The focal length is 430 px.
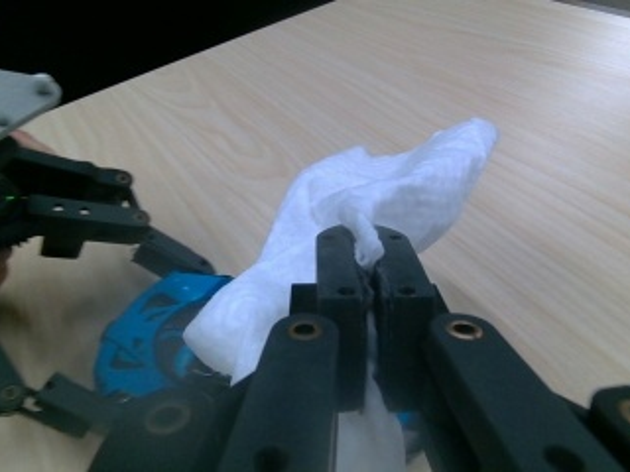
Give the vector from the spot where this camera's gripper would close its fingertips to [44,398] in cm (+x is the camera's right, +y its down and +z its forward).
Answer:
(-10.5, 5.0, 3.7)

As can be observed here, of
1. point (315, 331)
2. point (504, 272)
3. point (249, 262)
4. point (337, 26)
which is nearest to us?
point (315, 331)

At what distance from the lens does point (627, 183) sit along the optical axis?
23.6 cm

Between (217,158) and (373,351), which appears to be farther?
(217,158)

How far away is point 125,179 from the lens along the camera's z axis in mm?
208

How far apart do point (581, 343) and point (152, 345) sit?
0.180 m

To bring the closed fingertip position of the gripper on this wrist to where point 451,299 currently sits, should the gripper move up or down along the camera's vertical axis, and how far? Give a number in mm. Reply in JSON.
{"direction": "down", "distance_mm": 24}

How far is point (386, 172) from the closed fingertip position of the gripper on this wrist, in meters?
0.026

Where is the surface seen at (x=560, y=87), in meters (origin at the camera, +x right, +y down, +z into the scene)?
(0.180, -0.109, 0.310)

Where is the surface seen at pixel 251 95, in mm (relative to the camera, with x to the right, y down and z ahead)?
(-55, -120, 365)

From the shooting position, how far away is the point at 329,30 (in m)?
0.438

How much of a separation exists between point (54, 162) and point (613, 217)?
27.4cm

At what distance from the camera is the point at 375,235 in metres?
0.091

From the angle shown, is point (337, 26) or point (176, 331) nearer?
point (176, 331)

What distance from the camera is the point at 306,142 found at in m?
0.305

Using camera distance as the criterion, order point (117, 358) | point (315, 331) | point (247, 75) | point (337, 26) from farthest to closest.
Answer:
point (337, 26)
point (247, 75)
point (117, 358)
point (315, 331)

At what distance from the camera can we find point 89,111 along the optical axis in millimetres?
388

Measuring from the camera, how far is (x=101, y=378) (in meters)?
0.175

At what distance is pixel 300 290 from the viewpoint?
8.2 centimetres

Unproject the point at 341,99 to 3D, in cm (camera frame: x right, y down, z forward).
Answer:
(2.1, -10.9, 34.0)

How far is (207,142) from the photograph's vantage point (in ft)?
1.060

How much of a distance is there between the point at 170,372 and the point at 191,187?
0.491 ft

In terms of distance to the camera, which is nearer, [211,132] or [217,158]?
[217,158]

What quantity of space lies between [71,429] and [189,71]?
0.348m

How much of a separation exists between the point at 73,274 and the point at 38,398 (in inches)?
4.39

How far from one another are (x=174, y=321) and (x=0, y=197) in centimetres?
8.3

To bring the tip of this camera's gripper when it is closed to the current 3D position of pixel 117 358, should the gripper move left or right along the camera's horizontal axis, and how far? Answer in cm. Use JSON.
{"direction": "left", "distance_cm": 9.3}
